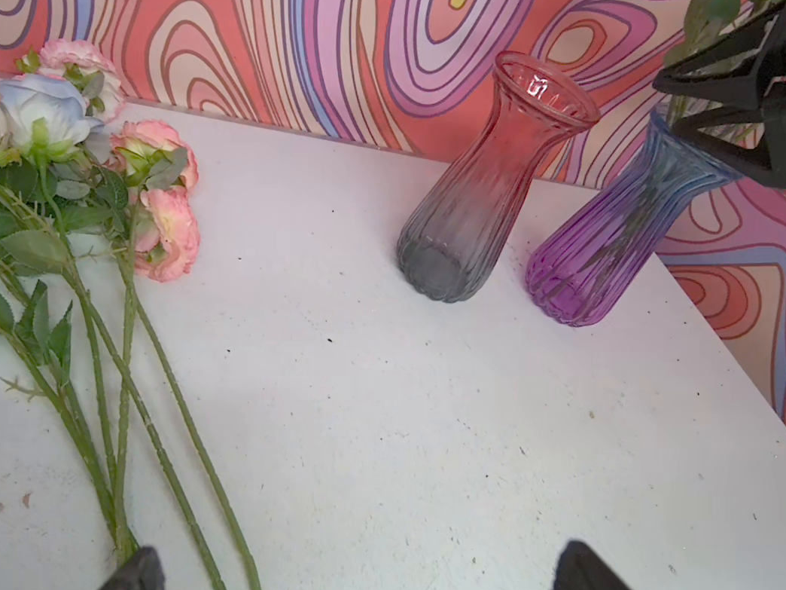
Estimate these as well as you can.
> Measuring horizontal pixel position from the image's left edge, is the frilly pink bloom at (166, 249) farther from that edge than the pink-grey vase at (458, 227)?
no
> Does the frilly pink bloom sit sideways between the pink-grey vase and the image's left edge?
yes
